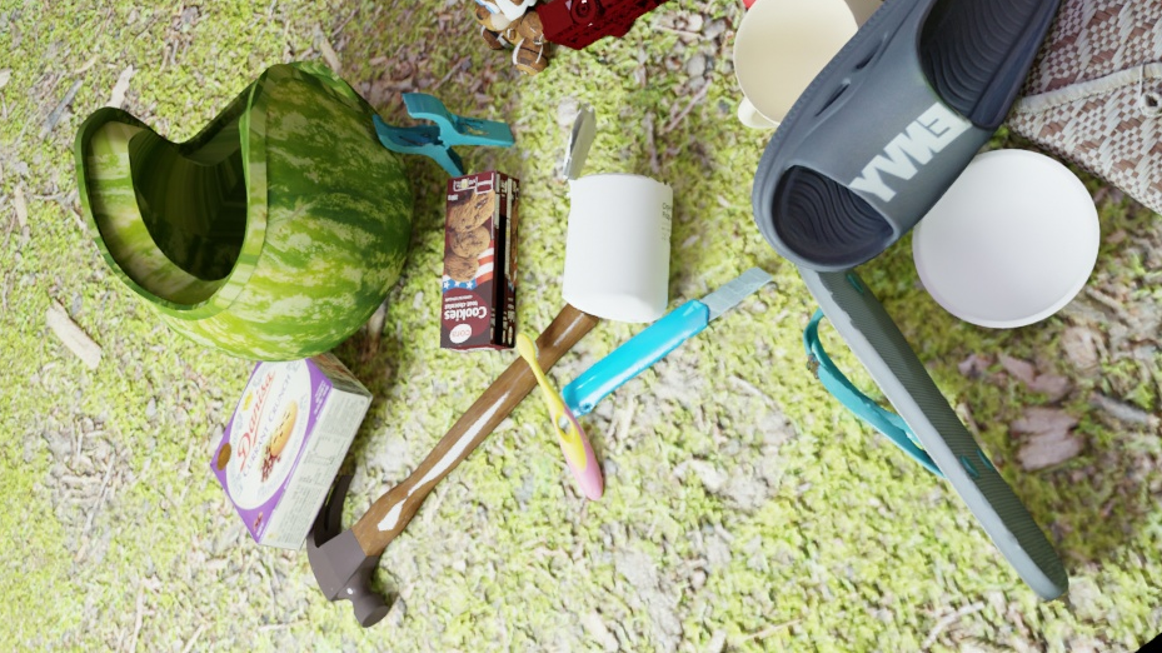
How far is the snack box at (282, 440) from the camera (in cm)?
96.9
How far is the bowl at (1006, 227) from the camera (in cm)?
71.0
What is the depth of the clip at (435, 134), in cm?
92.1
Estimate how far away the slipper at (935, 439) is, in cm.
69.6
